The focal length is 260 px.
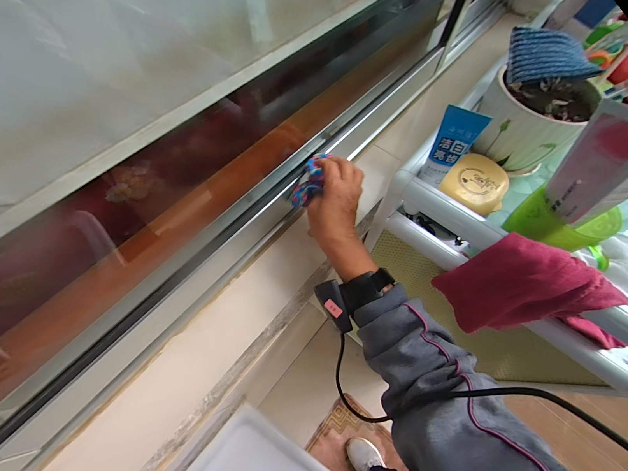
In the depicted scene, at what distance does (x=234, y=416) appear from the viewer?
0.441 meters

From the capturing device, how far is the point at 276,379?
3.331 ft

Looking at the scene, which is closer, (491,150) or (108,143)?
(108,143)

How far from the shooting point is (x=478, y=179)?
0.365 metres

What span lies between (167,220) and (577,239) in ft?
1.814

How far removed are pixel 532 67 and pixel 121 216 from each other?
115.2cm

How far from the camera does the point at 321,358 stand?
105.3 cm

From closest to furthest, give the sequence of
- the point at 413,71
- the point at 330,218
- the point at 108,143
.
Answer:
the point at 108,143 < the point at 330,218 < the point at 413,71

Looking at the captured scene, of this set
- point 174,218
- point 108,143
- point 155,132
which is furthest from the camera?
point 174,218

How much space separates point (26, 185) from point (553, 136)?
557mm

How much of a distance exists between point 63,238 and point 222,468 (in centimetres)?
88.4

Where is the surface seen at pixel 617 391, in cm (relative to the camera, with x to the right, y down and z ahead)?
(35.9, 18.4, 31.2)

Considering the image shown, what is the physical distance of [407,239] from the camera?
389 millimetres

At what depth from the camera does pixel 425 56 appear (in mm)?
543

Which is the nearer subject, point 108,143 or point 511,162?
point 108,143

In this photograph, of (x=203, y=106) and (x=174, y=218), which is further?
(x=174, y=218)

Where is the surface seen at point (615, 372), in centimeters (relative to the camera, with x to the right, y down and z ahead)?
(34.7, 15.7, 30.4)

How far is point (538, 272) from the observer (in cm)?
26.6

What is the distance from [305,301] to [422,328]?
0.568ft

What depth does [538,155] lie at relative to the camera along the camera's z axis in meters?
0.368

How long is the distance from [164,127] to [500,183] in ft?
1.393

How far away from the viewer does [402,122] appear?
56.9 cm

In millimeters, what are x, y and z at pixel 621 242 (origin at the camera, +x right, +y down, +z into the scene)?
(417, 10, 357)
